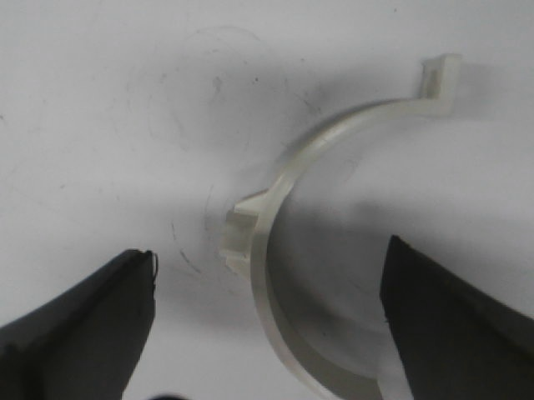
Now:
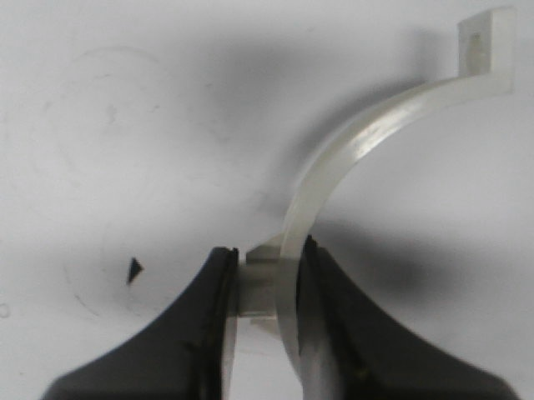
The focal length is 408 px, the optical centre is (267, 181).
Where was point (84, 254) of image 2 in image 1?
[189, 214]
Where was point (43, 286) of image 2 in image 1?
[153, 243]
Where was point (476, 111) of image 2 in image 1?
out of view
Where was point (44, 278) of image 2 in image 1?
[154, 236]
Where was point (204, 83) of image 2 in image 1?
[300, 55]
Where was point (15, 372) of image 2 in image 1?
hidden
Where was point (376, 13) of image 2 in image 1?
out of view
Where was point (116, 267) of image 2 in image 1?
[217, 226]
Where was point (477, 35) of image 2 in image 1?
moved
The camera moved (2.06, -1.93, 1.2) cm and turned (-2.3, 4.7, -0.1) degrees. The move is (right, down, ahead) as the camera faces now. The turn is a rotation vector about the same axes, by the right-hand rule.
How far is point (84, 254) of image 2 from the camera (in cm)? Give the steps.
In image 1: (189, 214)
Lens distortion: small
With the camera's turn undone = (189, 214) rotated by (2.3, -4.7, 0.1) degrees = (154, 198)
Shift in x = 154 - 84 = 70 px
Pixels from centre = 154 - 267 = -113 px
Depth = (focal length × move right - pixels from centre × move ahead) / shift = (408 × 2.06 - (-113) × 1.2) / 70 = (840.48 - (-135.6)) / 70 = 976.08 / 70 = 13.9 cm
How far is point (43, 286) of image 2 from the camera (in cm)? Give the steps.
In image 1: (153, 243)
Lens distortion: small
With the camera's turn undone = (153, 243) rotated by (2.3, -4.7, 0.1) degrees = (117, 228)
Shift in x = 117 - 43 = 74 px
Pixels from centre = 117 - 267 = -150 px
Depth = (focal length × move right - pixels from centre × move ahead) / shift = (408 × 2.06 - (-150) × 1.2) / 74 = (840.48 - (-180)) / 74 = 1020.48 / 74 = 13.8 cm
